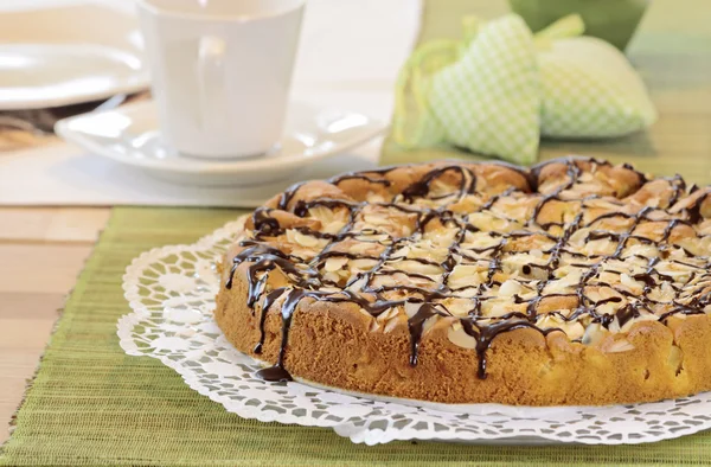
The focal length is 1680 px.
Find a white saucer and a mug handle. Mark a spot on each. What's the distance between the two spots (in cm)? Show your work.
White saucer: at (171, 166), depth: about 83.7 cm
Mug handle: at (211, 82), depth: about 83.3 cm
Difference in the image plane: about 4.6 cm
Depth difference = 83.7 - 83.3 = 0.4 cm
Straight-line distance = sqrt(difference in the image plane^2 + depth difference^2) = sqrt(4.6^2 + 0.4^2) = 4.6 cm
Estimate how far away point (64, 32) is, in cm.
101.7
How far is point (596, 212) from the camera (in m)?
0.738
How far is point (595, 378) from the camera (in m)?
0.641
